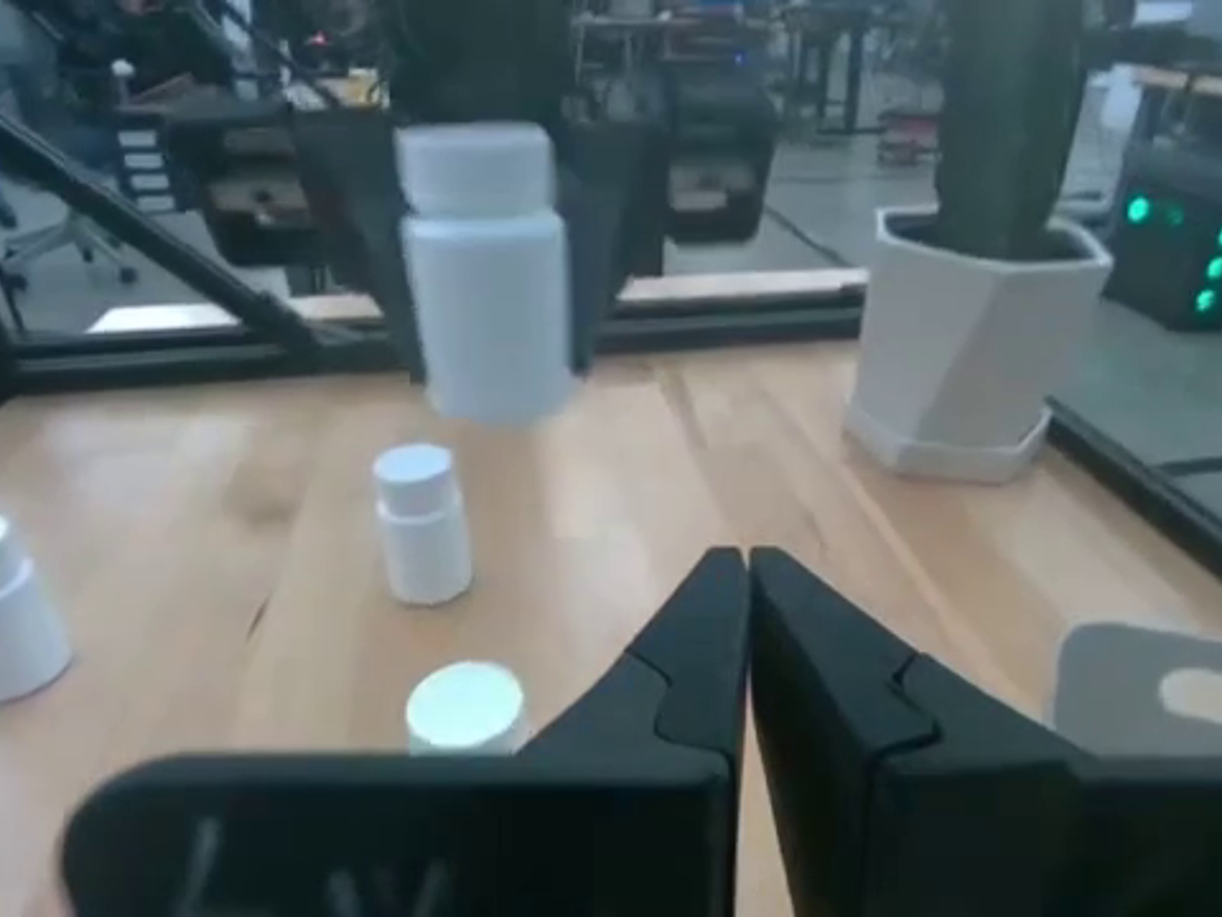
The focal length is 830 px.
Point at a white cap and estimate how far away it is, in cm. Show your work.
Position in the image: (462, 717)
Edges: (406, 708), (523, 708)
Span in the image = 523 − 406 = 117 px
Physical span ≈ 3.6 cm
Distance from the camera = focal length × physical span ÷ span in the image = 830 × 3.6 ÷ 117 = 25.5 cm
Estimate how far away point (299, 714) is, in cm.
34.0
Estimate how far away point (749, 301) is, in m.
0.739
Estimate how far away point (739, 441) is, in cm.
55.3
